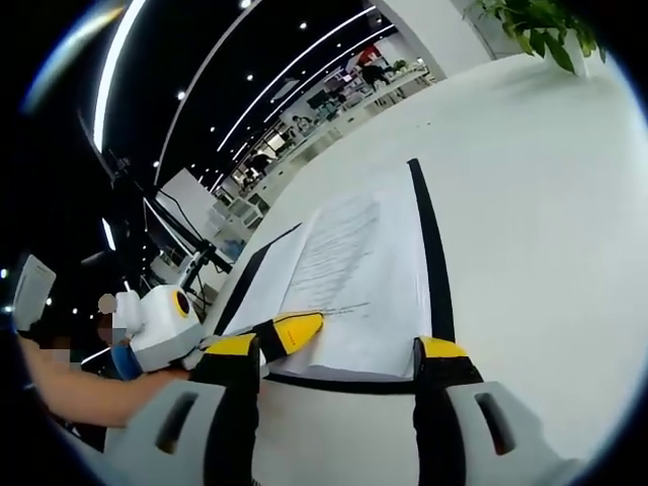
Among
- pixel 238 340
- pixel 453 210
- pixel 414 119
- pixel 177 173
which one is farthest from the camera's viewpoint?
pixel 177 173

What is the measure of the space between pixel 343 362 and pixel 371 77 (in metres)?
4.55

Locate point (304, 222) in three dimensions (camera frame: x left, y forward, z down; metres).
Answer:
(0.059, 0.436, -0.052)

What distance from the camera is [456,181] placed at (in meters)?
0.21

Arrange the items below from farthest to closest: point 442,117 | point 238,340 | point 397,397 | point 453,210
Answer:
point 442,117
point 453,210
point 238,340
point 397,397

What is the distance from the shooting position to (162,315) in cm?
12.6

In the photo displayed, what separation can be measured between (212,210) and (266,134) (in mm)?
2970

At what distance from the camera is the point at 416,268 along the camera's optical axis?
15.9 centimetres

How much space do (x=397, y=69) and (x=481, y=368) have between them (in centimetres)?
574.4

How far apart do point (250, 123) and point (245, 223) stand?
3.59 meters

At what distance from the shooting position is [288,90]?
5.14m

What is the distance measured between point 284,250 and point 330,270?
0.19 metres

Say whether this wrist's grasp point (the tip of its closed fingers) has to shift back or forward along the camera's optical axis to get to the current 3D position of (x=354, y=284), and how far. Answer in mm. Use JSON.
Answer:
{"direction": "forward", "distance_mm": 70}

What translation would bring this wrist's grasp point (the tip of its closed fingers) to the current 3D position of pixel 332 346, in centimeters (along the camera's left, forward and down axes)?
(0.4, 3.5, 1.9)

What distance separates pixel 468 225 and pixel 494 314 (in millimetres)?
87

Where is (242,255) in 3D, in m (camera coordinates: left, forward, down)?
(0.312, 0.692, 0.027)

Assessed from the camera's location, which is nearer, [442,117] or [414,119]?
[442,117]

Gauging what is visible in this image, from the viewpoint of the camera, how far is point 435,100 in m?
0.47

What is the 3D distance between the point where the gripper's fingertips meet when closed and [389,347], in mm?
33

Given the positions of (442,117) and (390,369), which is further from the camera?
(442,117)

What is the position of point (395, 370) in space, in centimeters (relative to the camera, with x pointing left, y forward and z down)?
(-3.8, 11.2, 7.5)

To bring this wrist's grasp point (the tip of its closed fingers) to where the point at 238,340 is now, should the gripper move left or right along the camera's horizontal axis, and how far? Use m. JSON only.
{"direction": "left", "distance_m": 0.072}

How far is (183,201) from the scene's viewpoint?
370.0 centimetres

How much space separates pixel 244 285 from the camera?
1.527 feet

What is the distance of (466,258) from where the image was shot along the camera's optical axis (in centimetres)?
14.4

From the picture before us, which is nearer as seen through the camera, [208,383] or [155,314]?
[208,383]

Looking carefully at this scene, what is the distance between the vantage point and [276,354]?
147 mm
